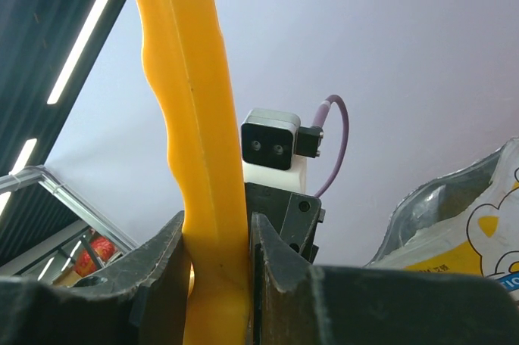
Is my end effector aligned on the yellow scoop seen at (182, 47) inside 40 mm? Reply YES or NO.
NO

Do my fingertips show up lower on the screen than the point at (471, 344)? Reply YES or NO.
NO

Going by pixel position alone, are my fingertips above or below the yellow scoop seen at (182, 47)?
below

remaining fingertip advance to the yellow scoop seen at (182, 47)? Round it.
1 cm

